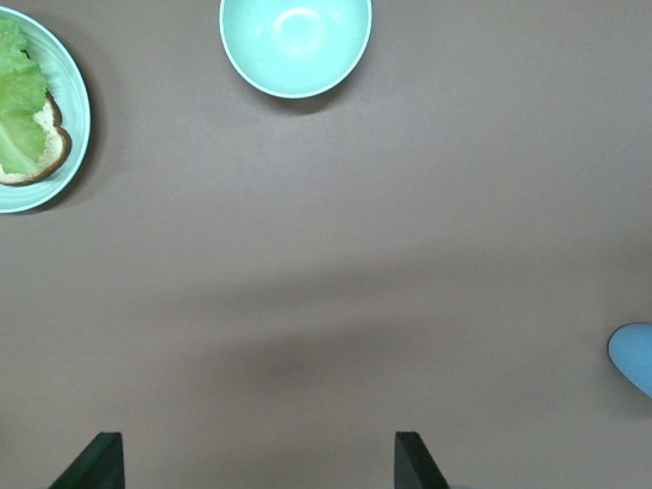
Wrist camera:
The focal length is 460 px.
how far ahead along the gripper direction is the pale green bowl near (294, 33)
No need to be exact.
Roughly 12in.
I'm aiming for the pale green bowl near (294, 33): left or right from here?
For the pale green bowl near (294, 33), it's right.
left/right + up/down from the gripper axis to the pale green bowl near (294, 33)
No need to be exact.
The gripper should go 1in to the right and 10in up.
